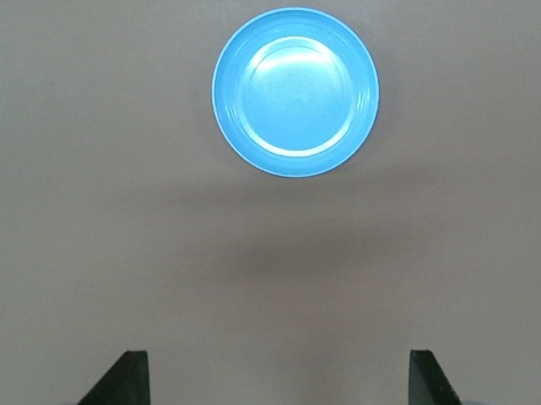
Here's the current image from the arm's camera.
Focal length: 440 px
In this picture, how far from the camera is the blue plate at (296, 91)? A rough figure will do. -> roughly 21 inches
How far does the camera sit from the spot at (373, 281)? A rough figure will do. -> roughly 23 inches
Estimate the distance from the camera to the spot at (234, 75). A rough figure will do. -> roughly 21 inches
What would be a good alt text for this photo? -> A shiny blue plate lies on a plain greyish-brown surface, with two dark gripper fingertips at the bottom edge.
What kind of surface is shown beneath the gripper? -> A plain, smooth greyish-brown surface
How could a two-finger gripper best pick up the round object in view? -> Pinch it by the rim
